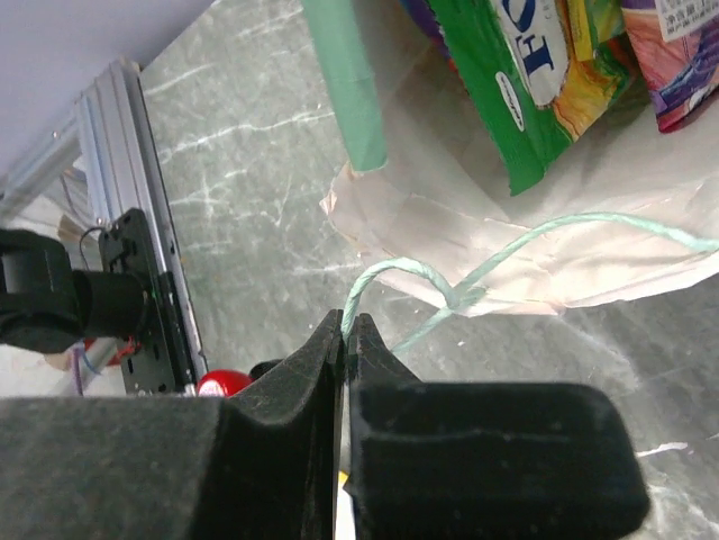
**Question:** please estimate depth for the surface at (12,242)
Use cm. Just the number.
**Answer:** 32.0

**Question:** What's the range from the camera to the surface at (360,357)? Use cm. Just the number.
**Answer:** 10.0

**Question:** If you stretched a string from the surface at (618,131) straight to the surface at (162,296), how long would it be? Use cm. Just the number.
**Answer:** 39.7

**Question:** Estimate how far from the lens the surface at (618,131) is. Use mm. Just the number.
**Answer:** 253

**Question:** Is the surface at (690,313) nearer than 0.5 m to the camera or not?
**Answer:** Yes

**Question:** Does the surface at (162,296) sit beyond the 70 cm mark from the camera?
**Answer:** No

